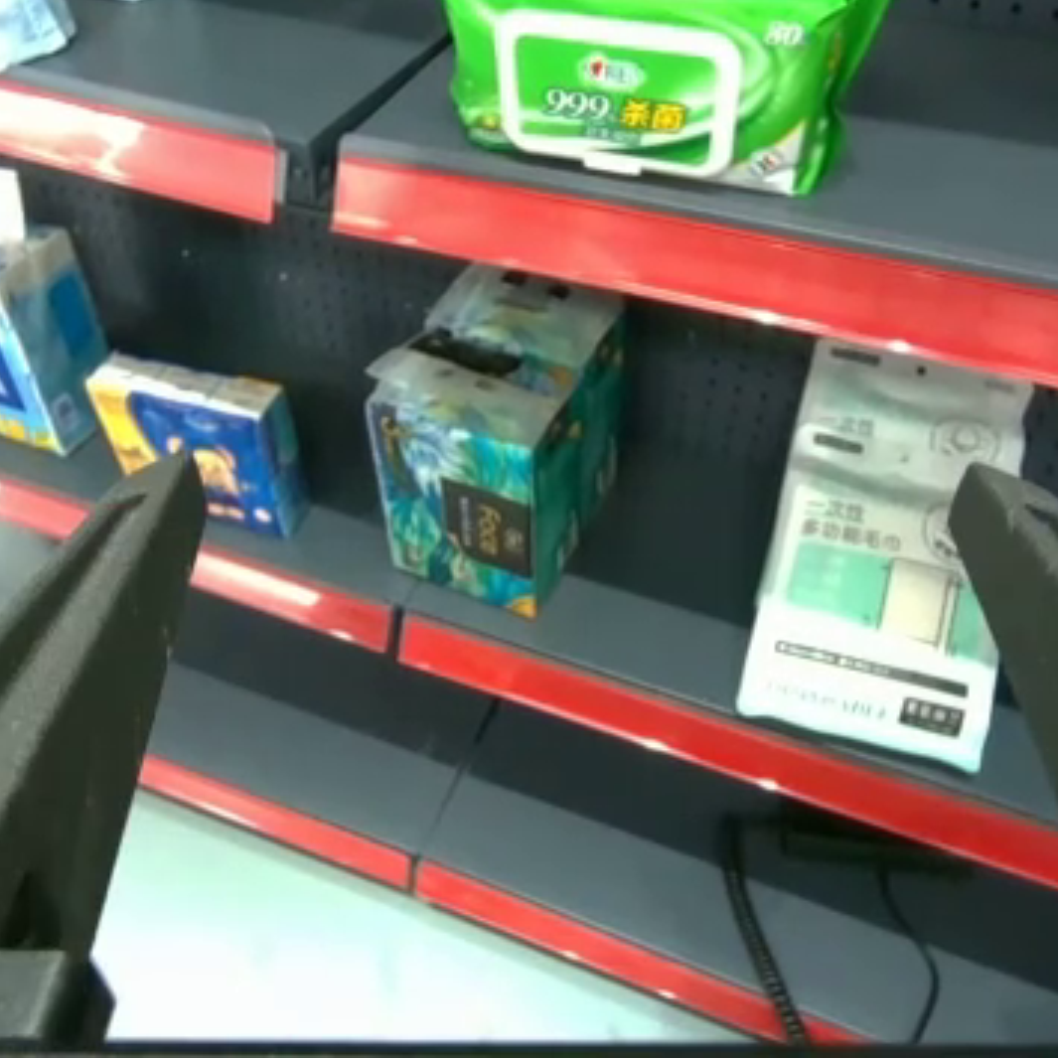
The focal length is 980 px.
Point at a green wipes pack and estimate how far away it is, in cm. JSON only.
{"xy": [675, 78], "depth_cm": 43.0}
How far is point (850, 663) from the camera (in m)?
0.686
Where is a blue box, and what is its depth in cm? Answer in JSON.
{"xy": [171, 412], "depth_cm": 74.0}
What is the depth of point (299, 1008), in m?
0.954
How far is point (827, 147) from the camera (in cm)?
46.9
